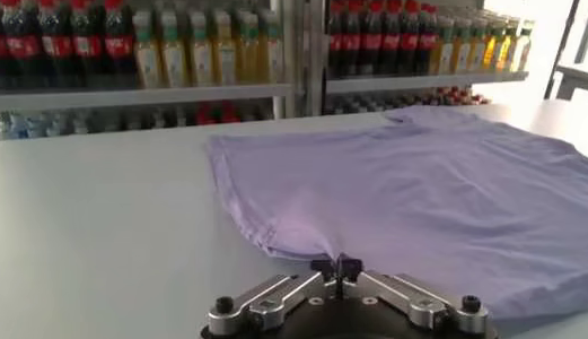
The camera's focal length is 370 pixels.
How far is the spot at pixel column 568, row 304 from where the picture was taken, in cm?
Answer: 28.1 centimeters
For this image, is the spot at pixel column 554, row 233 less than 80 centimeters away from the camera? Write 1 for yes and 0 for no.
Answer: 1
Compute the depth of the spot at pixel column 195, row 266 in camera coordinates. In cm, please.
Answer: 33.5 centimeters
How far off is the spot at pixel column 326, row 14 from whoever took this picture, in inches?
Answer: 40.3 inches
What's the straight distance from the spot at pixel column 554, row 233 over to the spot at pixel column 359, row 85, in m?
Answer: 0.935 meters
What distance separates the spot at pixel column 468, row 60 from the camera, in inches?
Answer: 53.0 inches
